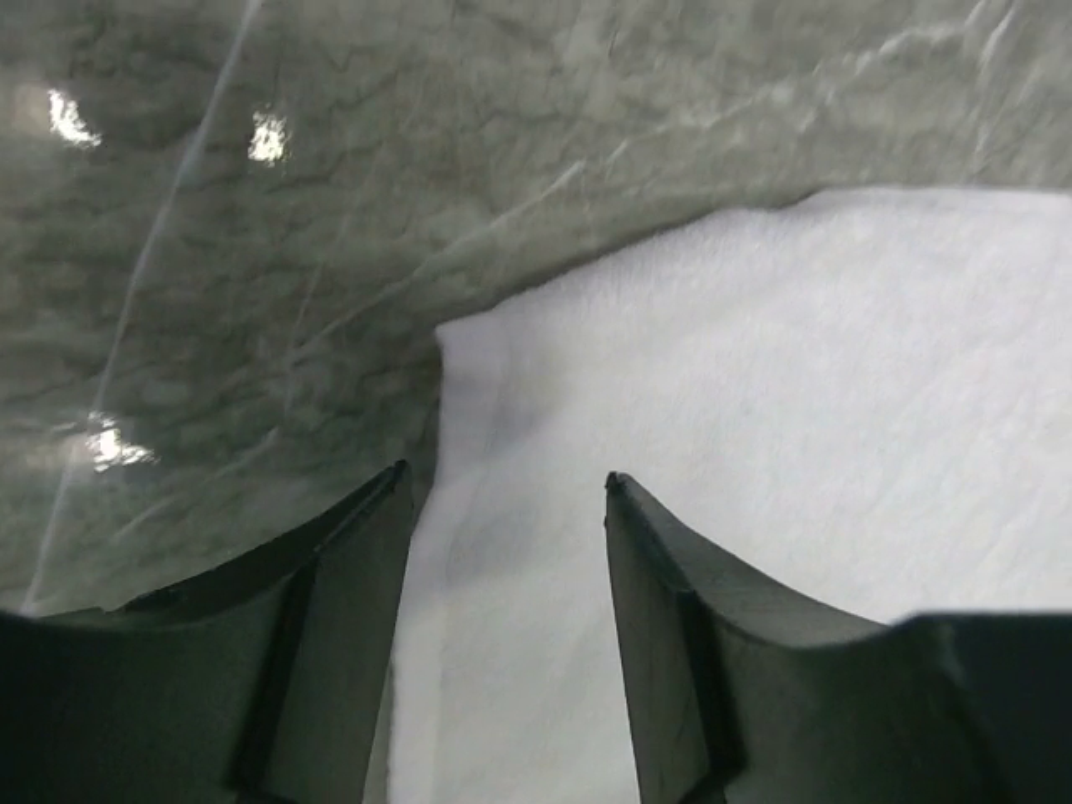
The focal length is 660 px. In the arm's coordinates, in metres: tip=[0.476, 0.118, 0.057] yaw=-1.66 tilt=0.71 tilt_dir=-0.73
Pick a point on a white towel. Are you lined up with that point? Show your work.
White towel: at (831, 376)
Going straight down, the gripper lands at: (445, 425)
Offset right in the image: about 0.157 m
Offset up in the image: about -0.005 m (as if seen from straight overhead; perspective puts the point's pixel above the landing spot)
Image right, in the arm's axes = (cos(yaw), sin(yaw)) = (cos(-1.66), sin(-1.66)) = (-0.089, -0.996)
Image up, in the arm's axes = (-sin(yaw), cos(yaw)) = (0.996, -0.089)
Move = offset right * image right + offset up * image up = 0.157 * (-0.089, -0.996) + (-0.005) * (0.996, -0.089) = (-0.019, -0.156) m
Target = tip + move = (0.476, 0.118) + (-0.019, -0.156) = (0.457, -0.038) m
Distance to move = sqrt((-0.019)^2 + (-0.156)^2) = 0.157 m
Lined up (within 0.02 m)? 0.157 >= 0.02, so no
